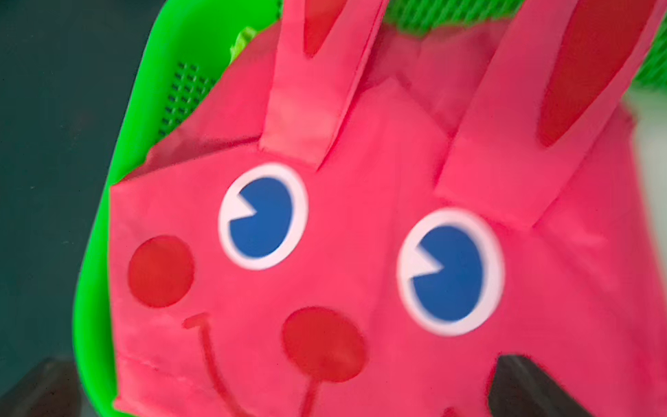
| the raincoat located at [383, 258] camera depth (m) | 0.27 |
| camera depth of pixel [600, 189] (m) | 0.26 |
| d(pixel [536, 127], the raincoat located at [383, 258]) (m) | 0.10 |
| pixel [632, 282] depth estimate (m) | 0.26 |
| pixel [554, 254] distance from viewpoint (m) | 0.26 |
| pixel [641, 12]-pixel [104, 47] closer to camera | pixel [641, 12] |
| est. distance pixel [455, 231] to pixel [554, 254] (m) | 0.05 |
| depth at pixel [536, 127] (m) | 0.25 |
